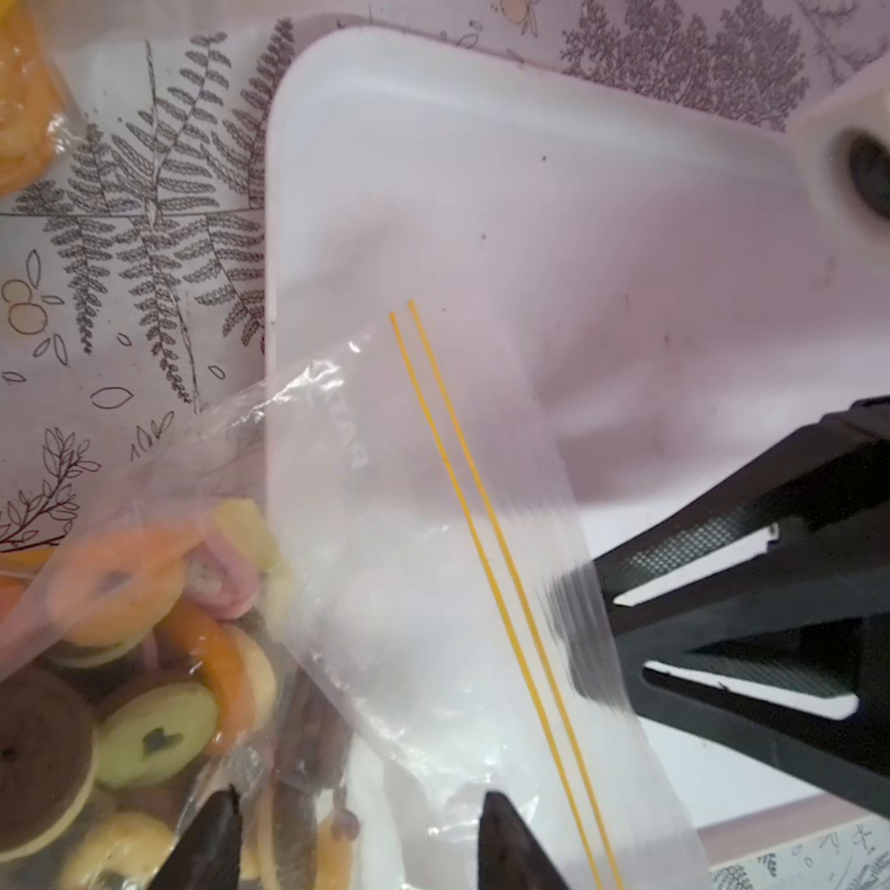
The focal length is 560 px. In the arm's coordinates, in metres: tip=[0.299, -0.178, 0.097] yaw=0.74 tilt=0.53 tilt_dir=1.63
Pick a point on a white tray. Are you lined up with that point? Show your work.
White tray: pixel (470, 178)
Where the gripper would land: (272, 651)
Error right in the image: about 0.065 m
Error up in the image: about 0.140 m
Image right, in the arm's axes = (cos(yaw), sin(yaw)) = (cos(0.74), sin(0.74)) = (0.738, 0.674)
Image up, in the arm's axes = (-sin(yaw), cos(yaw)) = (-0.674, 0.738)
Move = error right * image right + error up * image up = 0.065 * (0.738, 0.674) + 0.140 * (-0.674, 0.738) = (-0.046, 0.147) m
New position = tip + move = (0.299, -0.178) + (-0.046, 0.147) = (0.253, -0.031) m
Length of the move = sqrt((-0.046)^2 + 0.147^2) = 0.154 m
Lined up (within 0.02 m)? 0.154 >= 0.02, so no
